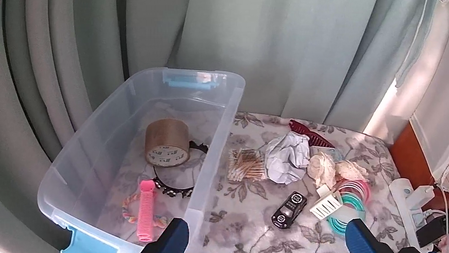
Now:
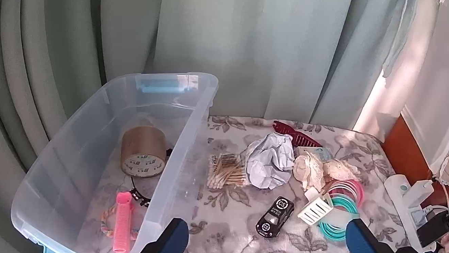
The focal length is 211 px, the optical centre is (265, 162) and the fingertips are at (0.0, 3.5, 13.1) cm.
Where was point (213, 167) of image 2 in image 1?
[234, 161]
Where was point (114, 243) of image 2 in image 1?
[138, 228]
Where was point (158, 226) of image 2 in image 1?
[200, 213]
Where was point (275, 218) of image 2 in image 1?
[290, 211]
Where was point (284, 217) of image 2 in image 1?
[298, 211]
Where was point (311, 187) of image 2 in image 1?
[323, 185]
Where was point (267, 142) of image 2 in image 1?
[286, 141]
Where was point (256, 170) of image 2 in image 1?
[275, 166]
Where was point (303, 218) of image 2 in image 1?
[314, 212]
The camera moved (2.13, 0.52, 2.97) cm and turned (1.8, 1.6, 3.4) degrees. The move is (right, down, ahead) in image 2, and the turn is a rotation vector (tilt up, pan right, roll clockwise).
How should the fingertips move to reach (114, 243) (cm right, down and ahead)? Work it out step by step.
In image 1: (138, 228)
Lens distortion: too large to triangulate
Estimated depth ≈ 22.3 cm
Right of the camera ≈ -21.2 cm
Down from the camera ≈ 11.4 cm
Offset = (right, down, depth) − fingertips = (-21.2, 11.4, 22.3) − (0.0, 3.5, 13.1) = (-21.2, 7.9, 9.2) cm
Would closing now pinch that exact spot? no
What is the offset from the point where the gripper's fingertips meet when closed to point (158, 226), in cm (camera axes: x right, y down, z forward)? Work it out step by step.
In image 1: (200, 213)
Lens distortion: too large to triangulate
Estimated depth ≈ 13.2 cm
Right of the camera ≈ -7.7 cm
Down from the camera ≈ 4.6 cm
Offset = (right, down, depth) − fingertips = (-7.7, 4.6, 13.2) − (0.0, 3.5, 13.1) = (-7.7, 1.1, 0.1) cm
Would closing now pinch that exact spot? no
